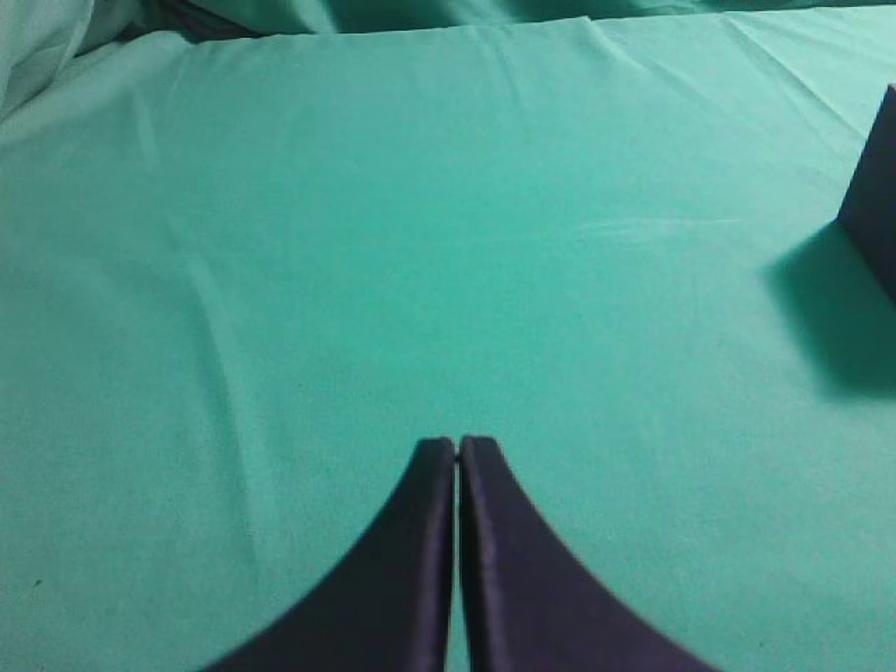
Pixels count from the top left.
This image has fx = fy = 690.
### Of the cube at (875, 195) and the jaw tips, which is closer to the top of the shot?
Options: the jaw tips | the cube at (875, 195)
the cube at (875, 195)

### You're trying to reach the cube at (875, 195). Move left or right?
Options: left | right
right

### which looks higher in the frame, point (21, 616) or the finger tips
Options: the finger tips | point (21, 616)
the finger tips

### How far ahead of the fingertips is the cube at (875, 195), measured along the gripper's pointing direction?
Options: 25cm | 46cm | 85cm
25cm

